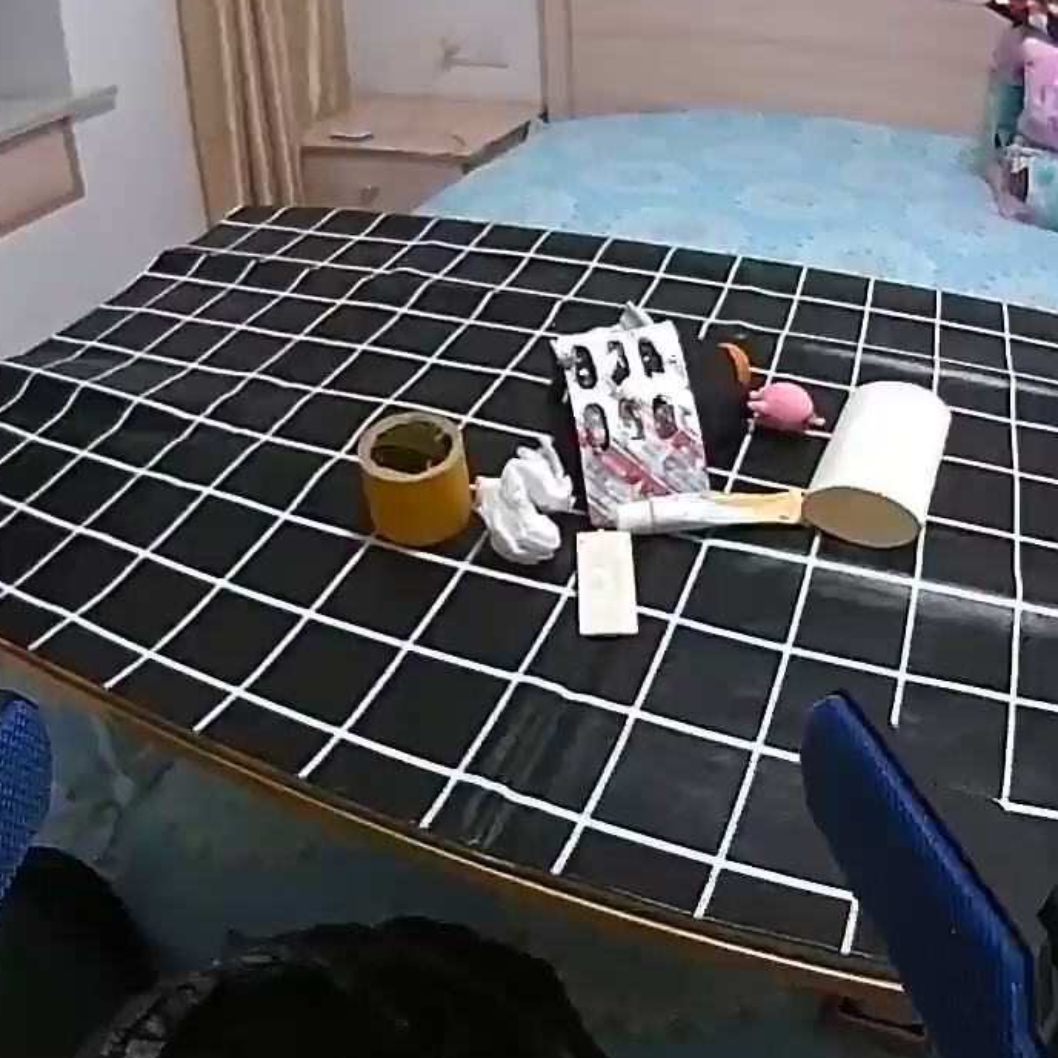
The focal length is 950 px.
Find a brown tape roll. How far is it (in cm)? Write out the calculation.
Location: (414, 468)
Edge pixels: (403, 412), (428, 546)
Size in pixels = √((428 - 403)² + (546 - 412)²) = 136 px
Actual size ≈ 6.3 cm
Depth = focal length × actual size / size in pixels = 950 × 6.3 / 136 = 44.0 cm
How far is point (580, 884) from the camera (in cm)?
27.7
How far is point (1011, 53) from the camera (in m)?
1.463
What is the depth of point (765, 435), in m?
0.470
